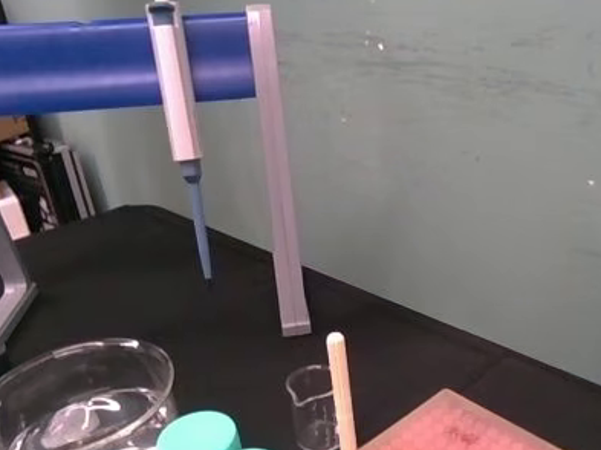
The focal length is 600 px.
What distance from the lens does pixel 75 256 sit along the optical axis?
768mm

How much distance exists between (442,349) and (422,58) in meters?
0.44

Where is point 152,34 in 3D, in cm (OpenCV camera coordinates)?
(-11.1, -14.4, 49.0)

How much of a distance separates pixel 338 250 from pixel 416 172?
0.25m

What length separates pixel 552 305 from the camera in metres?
0.77

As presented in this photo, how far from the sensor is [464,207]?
2.719 ft

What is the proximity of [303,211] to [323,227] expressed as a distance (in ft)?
0.17

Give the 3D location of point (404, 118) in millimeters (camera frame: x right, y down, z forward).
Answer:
(149, -149, 859)

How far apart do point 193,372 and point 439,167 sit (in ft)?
1.57

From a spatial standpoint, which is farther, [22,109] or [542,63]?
[542,63]

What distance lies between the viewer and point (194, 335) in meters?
0.57

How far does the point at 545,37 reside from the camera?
0.67 m

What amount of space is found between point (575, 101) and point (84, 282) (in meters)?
0.59

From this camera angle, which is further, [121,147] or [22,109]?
[121,147]

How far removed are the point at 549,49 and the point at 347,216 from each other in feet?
1.45

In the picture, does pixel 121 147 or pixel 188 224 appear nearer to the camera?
pixel 188 224

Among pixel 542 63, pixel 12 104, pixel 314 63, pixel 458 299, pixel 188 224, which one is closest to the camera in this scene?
pixel 12 104

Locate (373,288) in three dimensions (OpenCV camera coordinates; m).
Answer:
(0.127, 0.110, 1.024)

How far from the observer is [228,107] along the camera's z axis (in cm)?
117.0

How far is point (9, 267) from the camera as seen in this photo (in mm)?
645

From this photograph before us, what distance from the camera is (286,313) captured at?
0.54m

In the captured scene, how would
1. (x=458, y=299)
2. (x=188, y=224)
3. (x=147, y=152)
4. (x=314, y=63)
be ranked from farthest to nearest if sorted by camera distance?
(x=147, y=152) → (x=314, y=63) → (x=458, y=299) → (x=188, y=224)

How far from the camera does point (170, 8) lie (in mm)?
486
